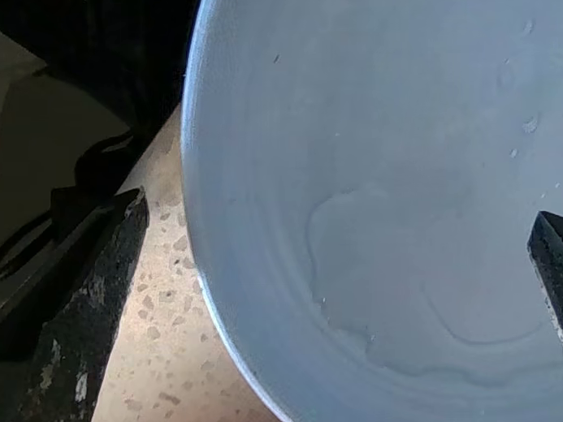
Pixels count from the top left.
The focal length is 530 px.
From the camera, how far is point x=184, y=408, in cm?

Approx. 14.5 centimeters

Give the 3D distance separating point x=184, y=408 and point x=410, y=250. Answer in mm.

Approx. 77 millimeters

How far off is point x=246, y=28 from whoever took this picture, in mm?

Approx. 114 millimeters

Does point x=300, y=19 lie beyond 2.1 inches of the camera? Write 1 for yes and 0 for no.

1

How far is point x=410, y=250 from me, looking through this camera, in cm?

Approx. 14.6 centimeters

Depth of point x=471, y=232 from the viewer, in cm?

Approx. 15.2 centimeters

